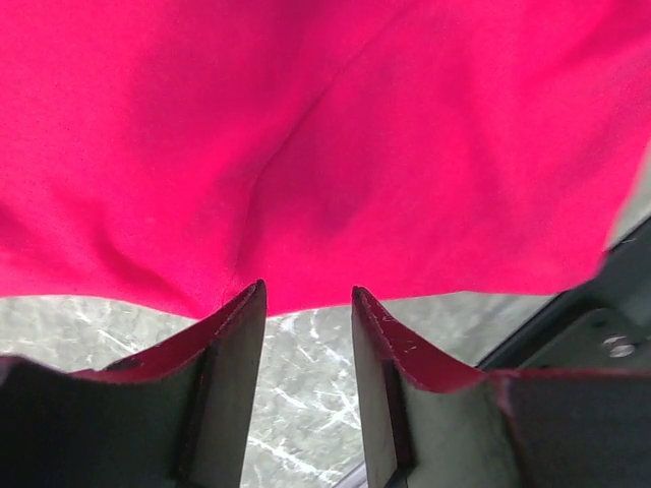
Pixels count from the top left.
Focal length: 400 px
Determine the distance from the spot at x=380, y=432 to the spot at x=288, y=63. I need it in cm. Roughly is fine.
=> ~12 centimetres.
What's the range from the camera to the spot at x=272, y=353? I need it in cm. Roughly is fine.
=> ~21 centimetres.
How far is the spot at x=364, y=265 located from the spot at x=272, y=353? I need it in cm. Roughly is fine.
=> ~7 centimetres.
At what distance from the camera does the spot at x=380, y=432 appear? I need it in cm. Roughly is fine.
=> ~7 centimetres.
Guess how far the spot at x=364, y=265 is from the lens. I need it in cm. Roughly is fine.
=> ~19 centimetres.
Distance between the spot at x=426, y=185 and the spot at x=419, y=166 please
I need it in cm. Roughly is fine.
=> ~1 centimetre.
